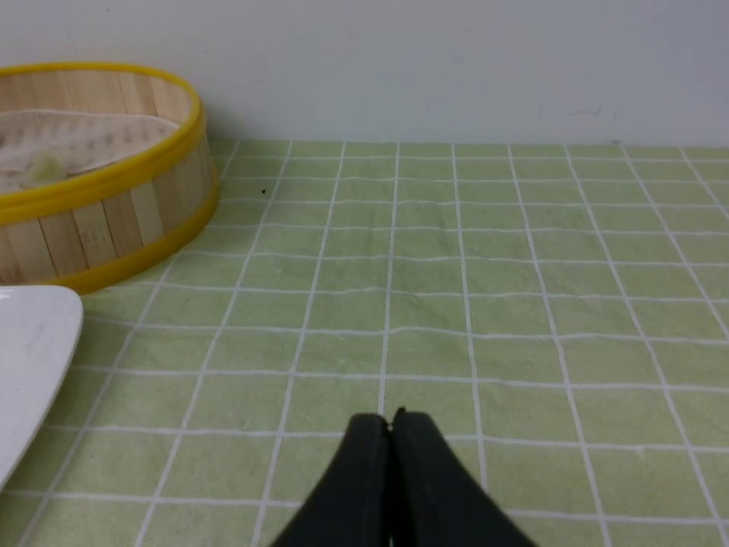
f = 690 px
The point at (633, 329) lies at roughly 38.8 centimeters from the camera.
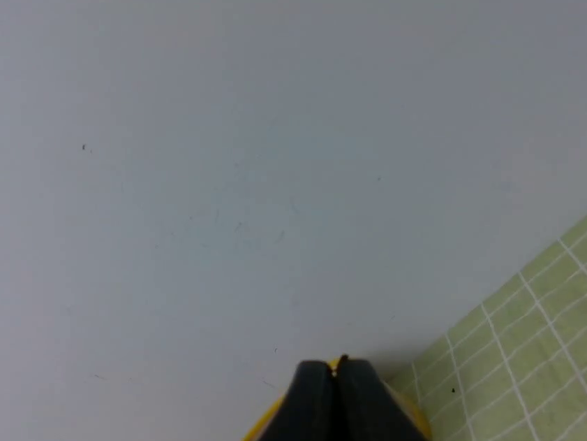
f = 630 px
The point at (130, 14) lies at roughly 58.0 centimeters from the camera.
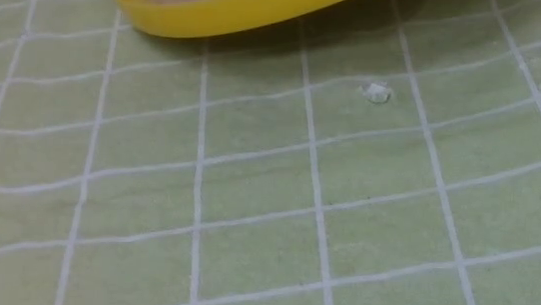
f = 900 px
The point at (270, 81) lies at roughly 42.8 centimeters from the camera.
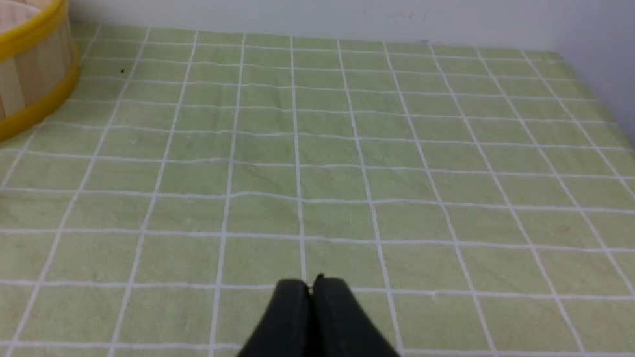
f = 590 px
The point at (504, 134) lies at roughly 47.8 centimeters from the camera.
